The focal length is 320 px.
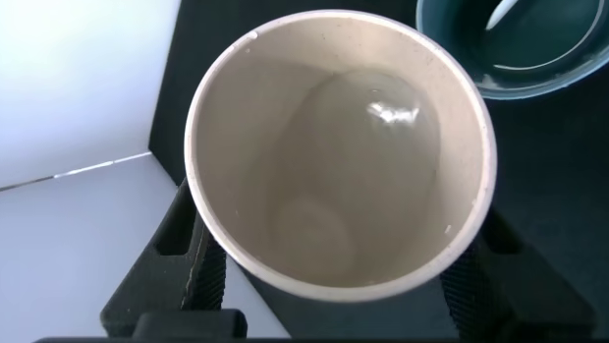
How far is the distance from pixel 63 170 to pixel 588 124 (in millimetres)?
579

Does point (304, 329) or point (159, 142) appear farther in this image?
point (159, 142)

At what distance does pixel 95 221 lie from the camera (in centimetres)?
42.9

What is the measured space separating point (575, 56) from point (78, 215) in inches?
21.09

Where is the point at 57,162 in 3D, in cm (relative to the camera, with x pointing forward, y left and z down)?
(43.7, 35.1, -1.3)

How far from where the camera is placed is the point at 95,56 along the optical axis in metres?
0.37

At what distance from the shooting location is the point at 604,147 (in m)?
0.18

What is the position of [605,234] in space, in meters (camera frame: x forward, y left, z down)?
(0.190, -0.177, 0.037)

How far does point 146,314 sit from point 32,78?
418 millimetres

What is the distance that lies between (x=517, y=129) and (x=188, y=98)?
0.37 meters

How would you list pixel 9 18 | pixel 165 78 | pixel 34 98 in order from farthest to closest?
pixel 165 78 > pixel 34 98 > pixel 9 18

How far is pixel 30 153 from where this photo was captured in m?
0.41

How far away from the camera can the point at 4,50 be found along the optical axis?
1.035 feet

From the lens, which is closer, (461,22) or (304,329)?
(461,22)

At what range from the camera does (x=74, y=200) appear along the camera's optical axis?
436mm

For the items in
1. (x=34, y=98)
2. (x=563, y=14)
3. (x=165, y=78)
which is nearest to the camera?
(x=563, y=14)

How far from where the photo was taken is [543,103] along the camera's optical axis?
7.58 inches

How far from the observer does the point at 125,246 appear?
1.386 ft

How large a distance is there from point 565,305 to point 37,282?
48.2cm

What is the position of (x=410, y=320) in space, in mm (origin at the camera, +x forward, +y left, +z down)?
(293, -97, 138)

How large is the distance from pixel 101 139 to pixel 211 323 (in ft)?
1.60

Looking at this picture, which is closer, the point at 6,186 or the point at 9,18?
the point at 9,18

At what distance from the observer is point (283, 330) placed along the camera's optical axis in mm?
431
